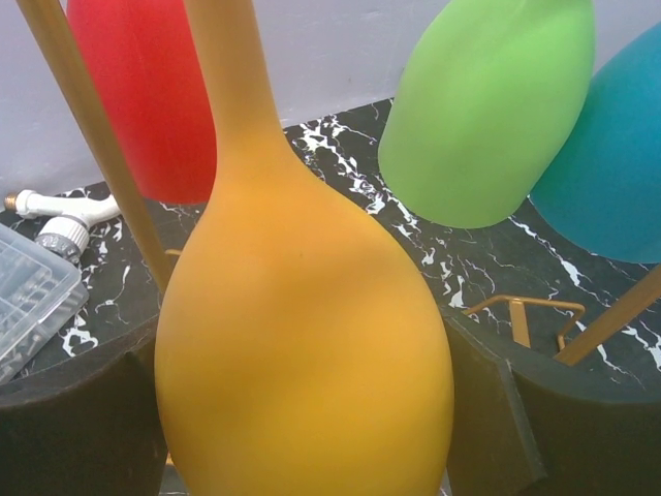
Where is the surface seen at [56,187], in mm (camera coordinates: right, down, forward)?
(-277, -61, 441)

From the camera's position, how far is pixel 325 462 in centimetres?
7.9

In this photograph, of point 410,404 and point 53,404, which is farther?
point 410,404

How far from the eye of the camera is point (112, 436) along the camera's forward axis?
0.080 meters

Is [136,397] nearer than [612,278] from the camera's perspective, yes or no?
Yes

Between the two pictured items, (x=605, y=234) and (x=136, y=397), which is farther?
(x=605, y=234)

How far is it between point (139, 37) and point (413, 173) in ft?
0.410

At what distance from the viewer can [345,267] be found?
0.084 m

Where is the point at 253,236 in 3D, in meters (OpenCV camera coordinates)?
(-0.014, -0.002, 0.080)

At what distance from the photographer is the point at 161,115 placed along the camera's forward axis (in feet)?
0.558

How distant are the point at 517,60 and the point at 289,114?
1.278 ft

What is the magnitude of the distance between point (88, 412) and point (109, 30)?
0.432ft

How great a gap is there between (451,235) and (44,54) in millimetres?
382

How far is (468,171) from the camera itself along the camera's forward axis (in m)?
0.194

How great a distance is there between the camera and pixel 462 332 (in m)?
0.103

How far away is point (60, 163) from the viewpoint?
0.427 m

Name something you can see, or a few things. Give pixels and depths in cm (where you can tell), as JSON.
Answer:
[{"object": "green glass", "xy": [489, 115]}, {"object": "orange wine glass", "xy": [302, 342]}, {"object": "gold rack", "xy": [89, 135], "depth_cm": 15.1}, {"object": "red glass", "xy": [147, 93]}]

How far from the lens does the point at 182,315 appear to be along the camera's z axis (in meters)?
0.086
